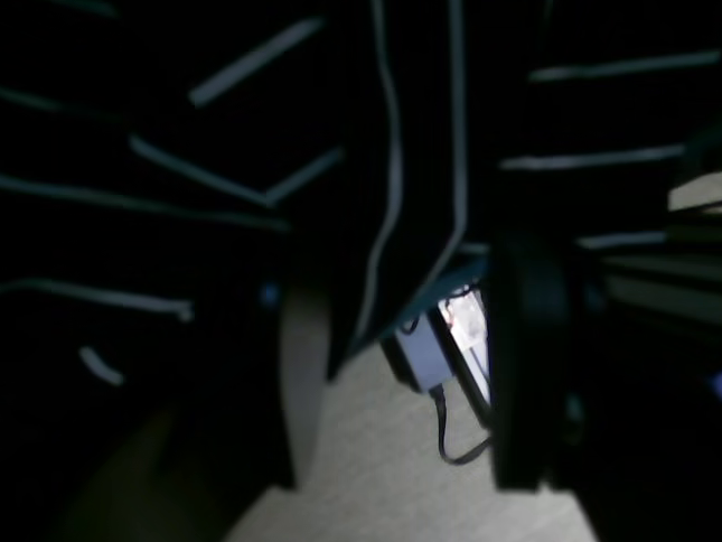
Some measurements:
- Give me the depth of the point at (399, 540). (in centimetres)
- 101 cm
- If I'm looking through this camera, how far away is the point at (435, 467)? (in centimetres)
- 101 cm
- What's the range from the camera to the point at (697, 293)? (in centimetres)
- 31 cm
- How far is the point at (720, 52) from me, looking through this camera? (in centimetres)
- 19 cm
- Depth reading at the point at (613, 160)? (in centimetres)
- 19 cm
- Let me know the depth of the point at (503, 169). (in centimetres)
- 19 cm
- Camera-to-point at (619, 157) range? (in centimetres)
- 19 cm
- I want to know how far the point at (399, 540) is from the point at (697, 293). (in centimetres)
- 83 cm
